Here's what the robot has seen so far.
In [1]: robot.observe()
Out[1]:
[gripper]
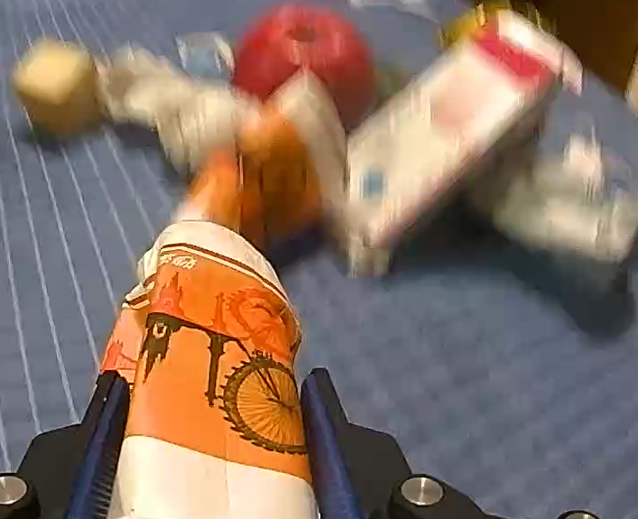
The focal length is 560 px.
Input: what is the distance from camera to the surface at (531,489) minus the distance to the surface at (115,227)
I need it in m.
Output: -0.061 m
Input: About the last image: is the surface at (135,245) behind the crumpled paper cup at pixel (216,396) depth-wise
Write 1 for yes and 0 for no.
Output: 1
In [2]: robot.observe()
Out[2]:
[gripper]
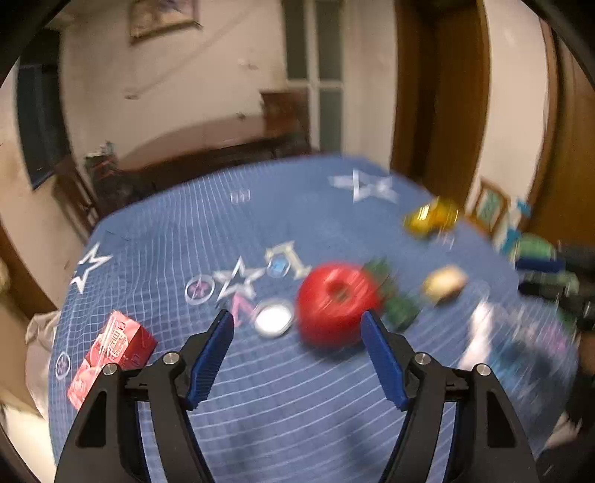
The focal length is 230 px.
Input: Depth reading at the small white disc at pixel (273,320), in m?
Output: 0.224 m
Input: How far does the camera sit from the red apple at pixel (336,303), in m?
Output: 0.171 m
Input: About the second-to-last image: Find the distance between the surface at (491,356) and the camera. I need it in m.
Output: 0.220 m
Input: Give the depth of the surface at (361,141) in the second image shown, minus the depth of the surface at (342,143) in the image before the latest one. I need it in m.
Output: 1.910 m
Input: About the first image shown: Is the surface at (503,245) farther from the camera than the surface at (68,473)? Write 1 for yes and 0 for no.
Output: 1
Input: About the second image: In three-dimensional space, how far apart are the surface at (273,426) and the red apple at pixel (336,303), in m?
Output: 0.117 m
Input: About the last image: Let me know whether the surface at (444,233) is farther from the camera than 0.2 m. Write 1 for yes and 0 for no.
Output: 1
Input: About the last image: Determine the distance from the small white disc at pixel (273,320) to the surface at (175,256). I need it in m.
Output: 0.188 m
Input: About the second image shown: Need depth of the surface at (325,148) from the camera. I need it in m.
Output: 2.233 m
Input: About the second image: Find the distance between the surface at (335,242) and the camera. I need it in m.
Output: 0.321 m
